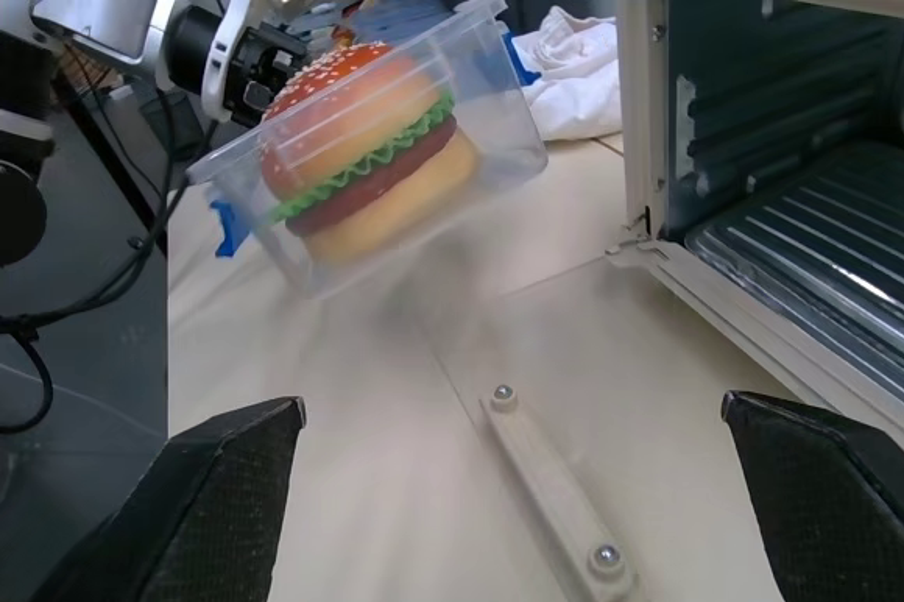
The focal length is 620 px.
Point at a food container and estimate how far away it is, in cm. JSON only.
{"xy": [323, 155], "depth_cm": 28.8}
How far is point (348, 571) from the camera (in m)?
0.28
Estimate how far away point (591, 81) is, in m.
0.55
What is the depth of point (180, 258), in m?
0.55
